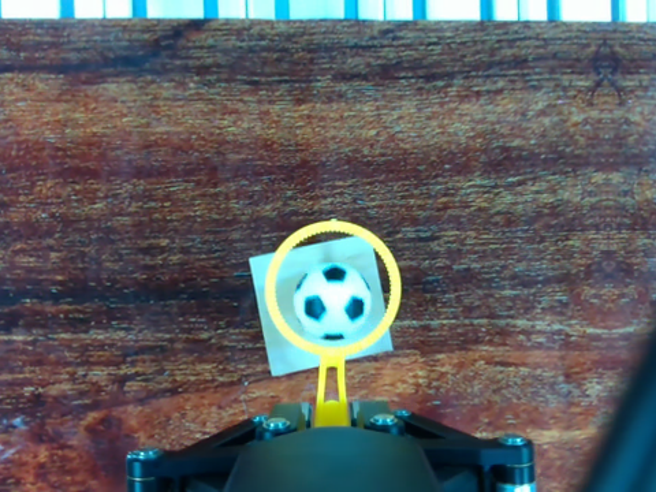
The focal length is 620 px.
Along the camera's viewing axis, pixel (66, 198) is 348 millimetres out.
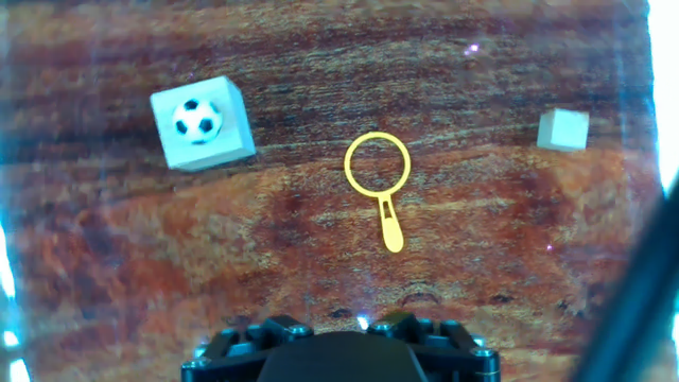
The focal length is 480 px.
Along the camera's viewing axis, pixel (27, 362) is 442 millimetres out.
